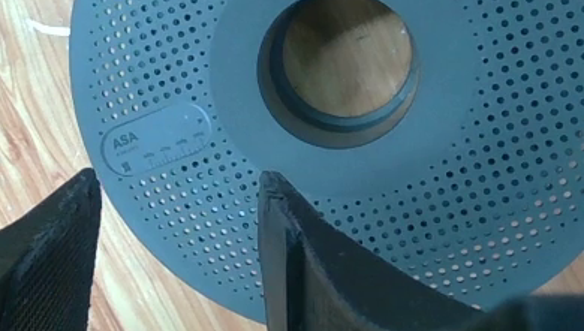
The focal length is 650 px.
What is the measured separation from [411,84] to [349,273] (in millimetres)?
186

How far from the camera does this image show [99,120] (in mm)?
238

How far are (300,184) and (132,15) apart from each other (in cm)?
8.6

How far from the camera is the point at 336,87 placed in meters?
0.29

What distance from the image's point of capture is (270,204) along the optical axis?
12.6 centimetres

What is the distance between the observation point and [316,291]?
84 millimetres

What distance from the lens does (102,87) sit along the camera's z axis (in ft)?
0.77

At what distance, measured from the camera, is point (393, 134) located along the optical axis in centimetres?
22.6

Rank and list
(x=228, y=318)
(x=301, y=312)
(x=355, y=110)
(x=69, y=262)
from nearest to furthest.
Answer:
1. (x=301, y=312)
2. (x=69, y=262)
3. (x=355, y=110)
4. (x=228, y=318)

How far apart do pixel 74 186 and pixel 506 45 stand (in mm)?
147

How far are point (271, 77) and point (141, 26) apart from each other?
2.15 inches

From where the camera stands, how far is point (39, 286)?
0.290ft

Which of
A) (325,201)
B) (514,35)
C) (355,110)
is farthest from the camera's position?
(355,110)

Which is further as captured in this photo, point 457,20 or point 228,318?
point 228,318

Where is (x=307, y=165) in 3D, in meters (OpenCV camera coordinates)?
(0.005, 0.000, 0.233)

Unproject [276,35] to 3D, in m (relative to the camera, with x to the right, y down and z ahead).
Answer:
(-0.006, -0.049, 0.239)

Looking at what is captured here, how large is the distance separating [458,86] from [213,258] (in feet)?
0.35

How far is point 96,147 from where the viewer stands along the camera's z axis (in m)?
0.24

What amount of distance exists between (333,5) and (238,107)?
0.262 ft

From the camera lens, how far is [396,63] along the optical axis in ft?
0.93

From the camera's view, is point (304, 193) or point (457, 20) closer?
point (457, 20)

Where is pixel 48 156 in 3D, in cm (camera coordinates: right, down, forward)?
(-12.4, -0.4, 31.8)

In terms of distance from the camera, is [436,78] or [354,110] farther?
[354,110]
